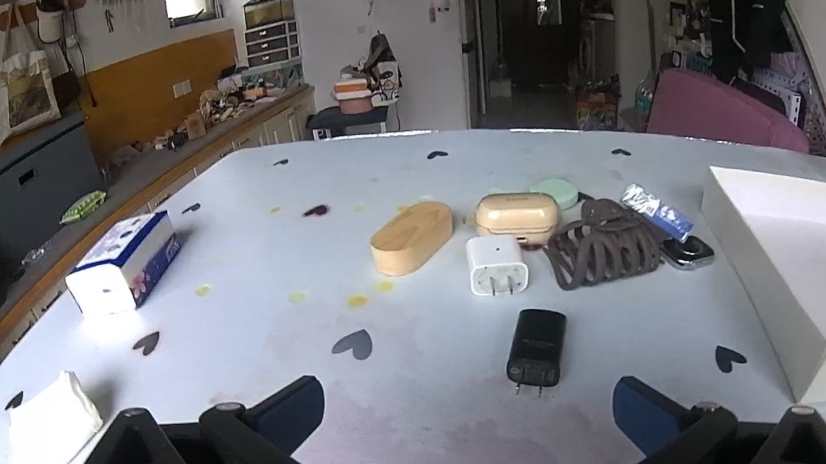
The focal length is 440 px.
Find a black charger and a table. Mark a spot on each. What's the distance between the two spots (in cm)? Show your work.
Black charger: at (537, 344), depth ≈ 25.0 cm
Table: at (246, 337), depth ≈ 29.5 cm
Gap across the image ≈ 20.5 cm
Depth gap = 29.5 - 25.0 = 4.5 cm
Straight-line distance = √(gap across the image² + depth gap²) = √(20.5² + 4.5²) = 21.0 cm
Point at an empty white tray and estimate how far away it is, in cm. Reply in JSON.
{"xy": [821, 273], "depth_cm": 31.2}
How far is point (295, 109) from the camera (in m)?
2.52
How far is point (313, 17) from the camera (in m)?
2.45
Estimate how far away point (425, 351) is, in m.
0.28
